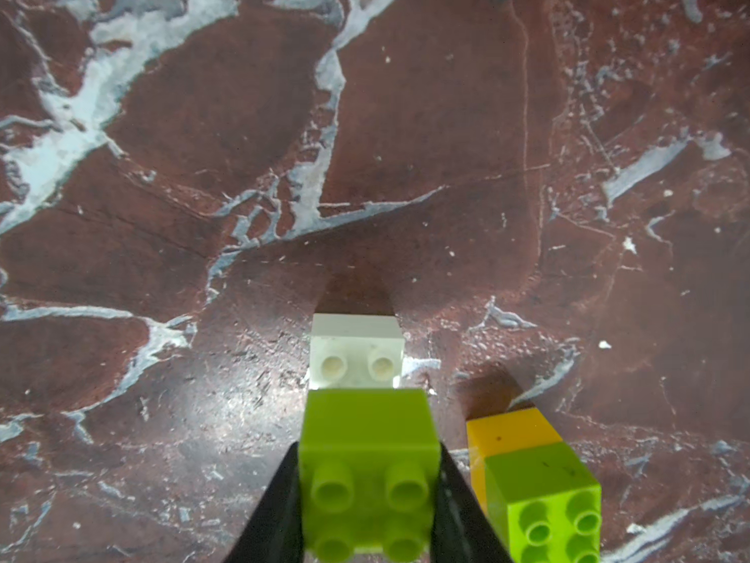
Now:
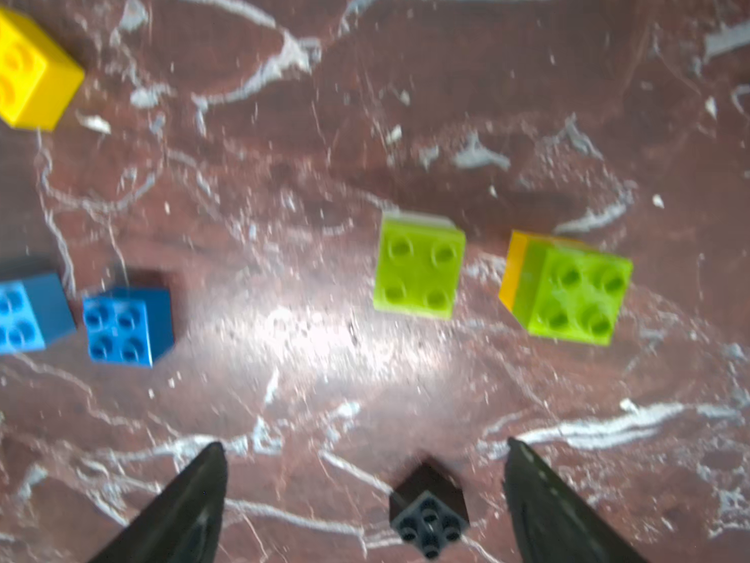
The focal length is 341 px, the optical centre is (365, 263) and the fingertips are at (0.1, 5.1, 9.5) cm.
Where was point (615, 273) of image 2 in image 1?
[589, 511]
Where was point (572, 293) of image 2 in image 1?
[547, 542]
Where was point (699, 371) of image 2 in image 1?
[693, 475]
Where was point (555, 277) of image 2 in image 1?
[525, 530]
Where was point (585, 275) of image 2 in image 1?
[556, 512]
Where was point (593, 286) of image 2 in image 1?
[568, 520]
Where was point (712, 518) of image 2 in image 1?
out of view
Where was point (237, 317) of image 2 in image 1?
out of view
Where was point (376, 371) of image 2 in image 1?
out of view
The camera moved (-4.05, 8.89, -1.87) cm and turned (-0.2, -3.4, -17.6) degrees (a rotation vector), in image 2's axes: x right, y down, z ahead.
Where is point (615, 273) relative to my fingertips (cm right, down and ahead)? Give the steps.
Same point in image 1: (589, 511)
Lens distortion: small
Corrected for the turn = (589, 511) rotated by (0.2, 3.4, 17.6) degrees = (528, 579)
Parallax in y = 579 - 273 = 306 px
Pixels from centre = 579 - 263 = 316 px
Depth = (focal length * move down - pixels from centre * move ahead) / parallax = (341 * 8.89 - 316 * (-1.87)) / 306 = (3031.49 - (-590.92)) / 306 = 3622.41 / 306 = 11.8 cm
Right of the camera = (x - centre x) * depth / focal length = (615 - 365) * 11.8 / 341 = 8.7 cm
Down from the camera = (y - centre y) * depth / focal length = (273 - 263) * 11.8 / 341 = 0.3 cm
From the fingertips = (right, down, depth) - fingertips = (8.7, 0.3, 11.8) - (0.1, 5.1, 9.5) = (8.6, -4.8, 2.3) cm
If I closed now, would that point be between the fingertips? no
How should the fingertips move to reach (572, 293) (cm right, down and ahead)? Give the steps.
Same point in image 1: (547, 542)
Lens distortion: small
Corrected for the turn = (547, 542) rotated by (0.2, 3.4, 17.6) degrees = (476, 593)
Parallax in y = 593 - 293 = 300 px
Pixels from centre = 593 - 263 = 330 px
Depth = (focal length * move down - pixels from centre * move ahead) / parallax = (341 * 8.89 - 330 * (-1.87)) / 300 = (3031.49 - (-617.1)) / 300 = 3648.59 / 300 = 12.2 cm
Right of the camera = (x - centre x) * depth / focal length = (572 - 365) * 12.2 / 341 = 7.4 cm
Down from the camera = (y - centre y) * depth / focal length = (293 - 263) * 12.2 / 341 = 1.1 cm
From the fingertips = (right, down, depth) - fingertips = (7.4, 1.1, 12.2) - (0.1, 5.1, 9.5) = (7.3, -4.0, 2.7) cm
If I closed now, would that point be between the fingertips? no
